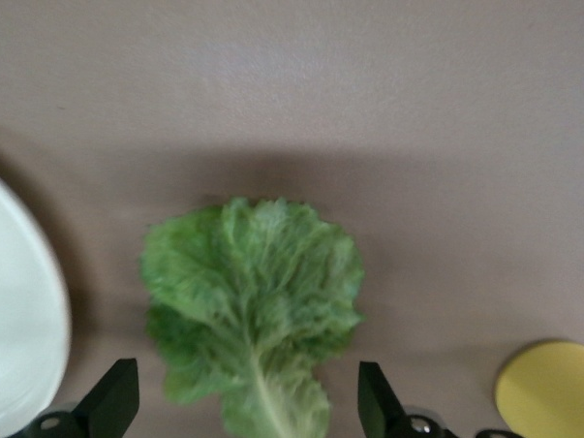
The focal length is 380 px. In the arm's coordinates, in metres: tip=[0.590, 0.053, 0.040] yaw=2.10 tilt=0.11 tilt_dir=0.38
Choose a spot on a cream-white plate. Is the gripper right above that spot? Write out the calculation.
Cream-white plate: pixel (4, 320)
Spot straight below the gripper: (256, 335)
Error right in the picture ≈ -0.141 m
Error up in the picture ≈ 0.004 m
Picture right, in the arm's axes = (cos(yaw), sin(yaw)) = (cos(2.10), sin(2.10)) = (-0.505, 0.863)
Picture up, in the arm's axes = (-sin(yaw), cos(yaw)) = (-0.863, -0.505)
Move = error right * picture right + error up * picture up = -0.141 * (-0.505, 0.863) + 0.004 * (-0.863, -0.505) = (0.068, -0.124) m
New position = tip + move = (0.590, 0.053) + (0.068, -0.124) = (0.658, -0.071) m
Distance to move = sqrt(0.068^2 + (-0.124)^2) = 0.141 m
Lined up (within 0.02 m)? 0.141 >= 0.02, so no
